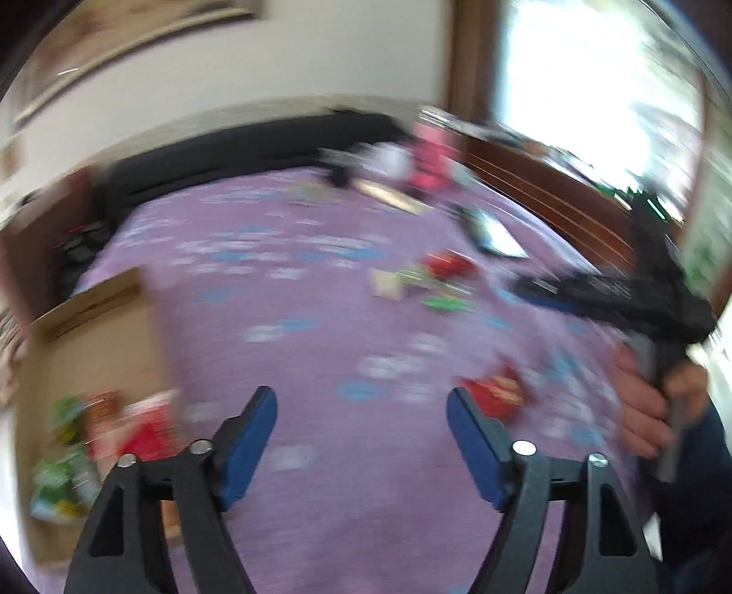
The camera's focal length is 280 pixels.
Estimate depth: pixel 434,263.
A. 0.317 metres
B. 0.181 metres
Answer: A
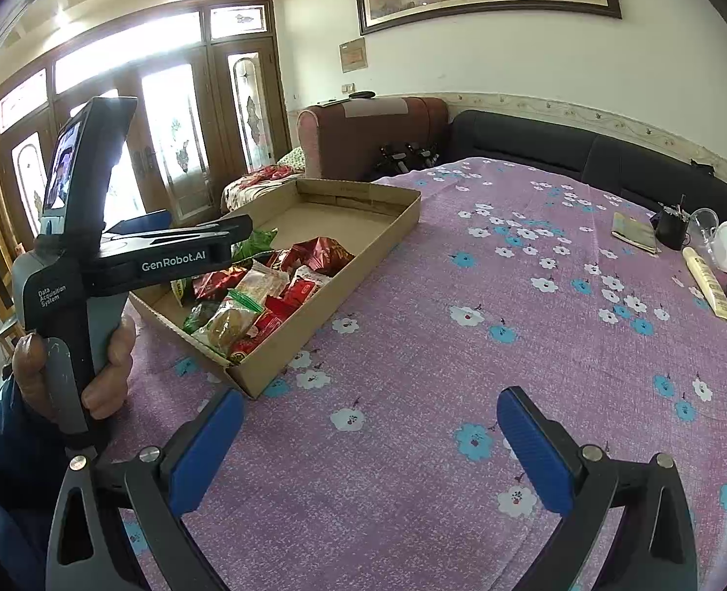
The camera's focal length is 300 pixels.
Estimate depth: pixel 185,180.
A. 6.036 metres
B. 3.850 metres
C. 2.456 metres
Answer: C
